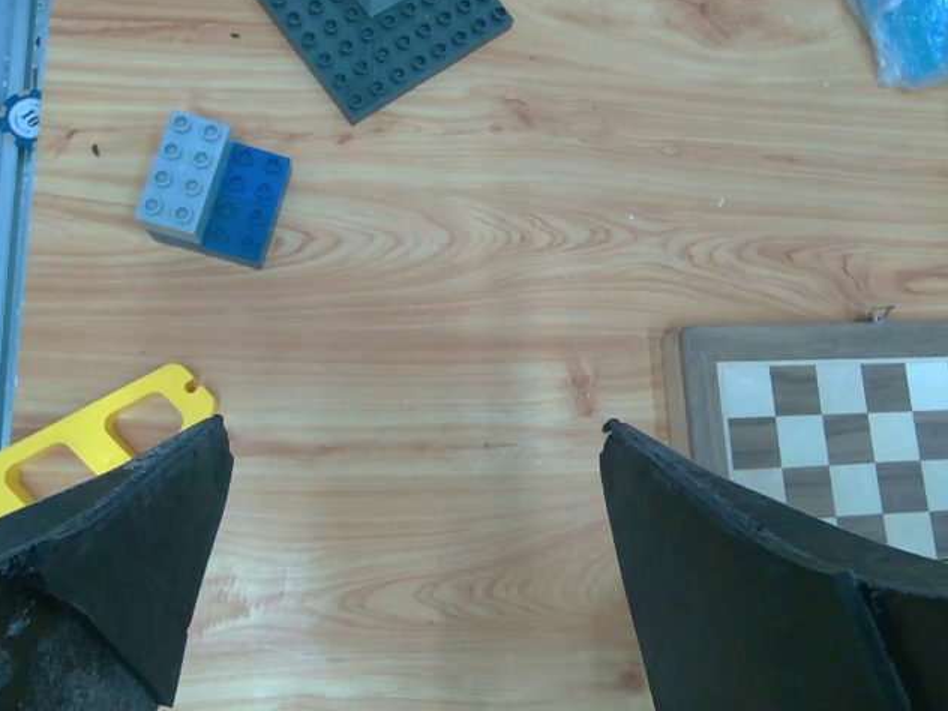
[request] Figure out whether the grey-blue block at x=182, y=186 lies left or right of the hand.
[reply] Left
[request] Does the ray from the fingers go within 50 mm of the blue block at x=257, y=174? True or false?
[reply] False
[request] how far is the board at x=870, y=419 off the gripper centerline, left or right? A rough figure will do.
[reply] 272 mm right
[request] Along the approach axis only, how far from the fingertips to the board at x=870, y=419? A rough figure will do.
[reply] 135 mm
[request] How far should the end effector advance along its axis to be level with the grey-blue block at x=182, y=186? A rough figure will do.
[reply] 201 mm
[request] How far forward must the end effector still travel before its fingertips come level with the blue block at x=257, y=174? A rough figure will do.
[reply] 230 mm
